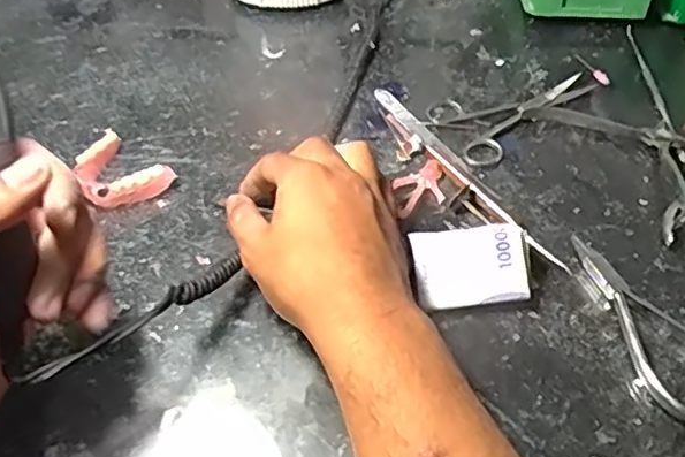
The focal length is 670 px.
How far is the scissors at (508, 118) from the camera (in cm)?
51.5
